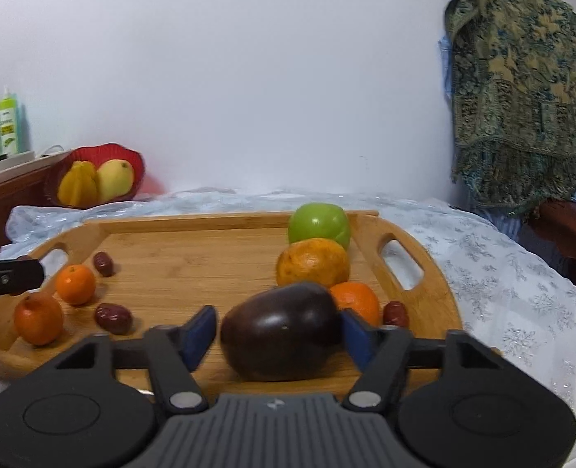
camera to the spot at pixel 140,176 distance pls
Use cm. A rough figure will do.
54 cm.

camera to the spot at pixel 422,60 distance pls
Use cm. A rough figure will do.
58 cm.

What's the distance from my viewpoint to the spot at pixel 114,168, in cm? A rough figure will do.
48 cm.

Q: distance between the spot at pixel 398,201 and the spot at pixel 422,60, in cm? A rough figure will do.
36 cm.

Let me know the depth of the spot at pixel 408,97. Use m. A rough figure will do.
0.62 m.

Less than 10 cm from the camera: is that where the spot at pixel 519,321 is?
No.

